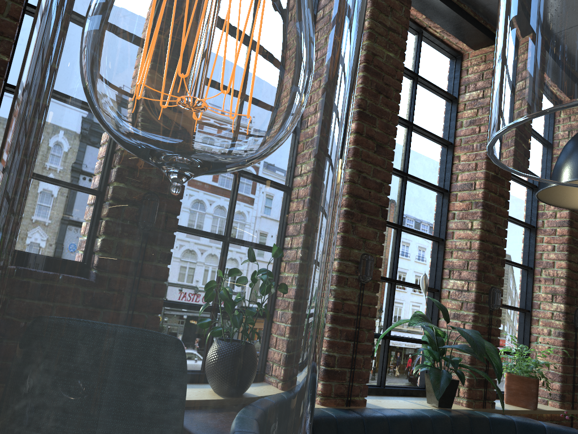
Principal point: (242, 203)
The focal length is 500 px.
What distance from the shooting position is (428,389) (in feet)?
9.39

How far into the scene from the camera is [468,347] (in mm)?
2752

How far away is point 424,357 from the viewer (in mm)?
3240

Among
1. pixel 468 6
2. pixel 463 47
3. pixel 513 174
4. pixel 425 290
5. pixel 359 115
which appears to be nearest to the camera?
pixel 359 115

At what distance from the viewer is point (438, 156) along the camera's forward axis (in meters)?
3.44

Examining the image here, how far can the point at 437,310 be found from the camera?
3279 millimetres

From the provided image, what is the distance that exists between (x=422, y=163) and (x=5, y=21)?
2.64m

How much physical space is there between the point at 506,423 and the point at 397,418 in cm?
88

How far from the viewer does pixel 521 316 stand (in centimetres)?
396

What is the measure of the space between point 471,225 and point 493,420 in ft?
3.83

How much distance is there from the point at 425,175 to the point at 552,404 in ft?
6.66

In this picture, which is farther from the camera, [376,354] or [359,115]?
[376,354]

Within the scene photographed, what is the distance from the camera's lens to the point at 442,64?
3534 millimetres

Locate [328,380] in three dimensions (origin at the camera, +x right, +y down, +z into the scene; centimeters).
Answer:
(41, 83, 236)

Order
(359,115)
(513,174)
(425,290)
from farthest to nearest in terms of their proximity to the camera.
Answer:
(513,174) > (425,290) > (359,115)

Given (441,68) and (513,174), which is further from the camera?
(513,174)

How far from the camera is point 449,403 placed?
9.19 feet

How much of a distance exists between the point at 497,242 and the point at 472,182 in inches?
16.8

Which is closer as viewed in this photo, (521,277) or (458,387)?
(458,387)

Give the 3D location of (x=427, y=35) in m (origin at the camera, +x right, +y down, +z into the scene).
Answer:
(1.27, -1.15, 3.41)

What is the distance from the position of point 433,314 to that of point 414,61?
1.69 meters

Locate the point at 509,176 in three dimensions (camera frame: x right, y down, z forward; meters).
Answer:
(1.84, -0.19, 3.41)

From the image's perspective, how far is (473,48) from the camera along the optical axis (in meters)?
3.51
